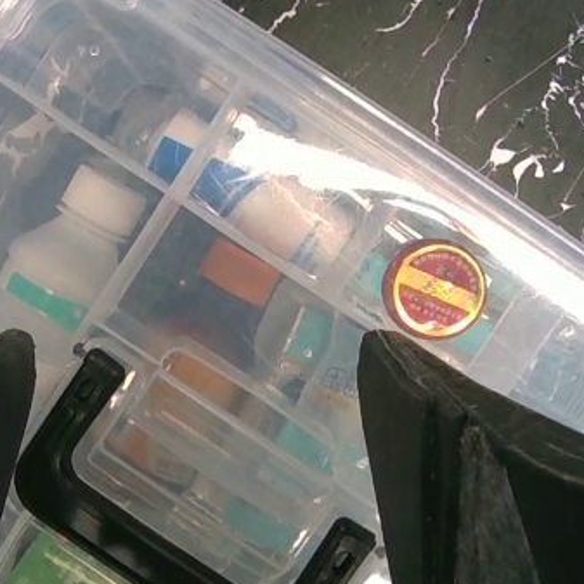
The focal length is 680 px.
The white bottle @ (63, 260) is how far from the camera?
Options: 6.7 centimetres | 10.3 centimetres | 15.9 centimetres
15.9 centimetres

In the approach direction, what's the distance between the fingertips and the lid @ (97, 198)?
Options: 6.5 centimetres | 3.0 centimetres
3.0 centimetres

Are the gripper and the white bottle @ (63, 260) aligned to within 4.3 centimetres?
Options: Yes | No
Yes

By how much, and which way, is the lid @ (97, 198) off to the side of the gripper?
Options: right by 2.2 centimetres | left by 2.2 centimetres
left by 2.2 centimetres

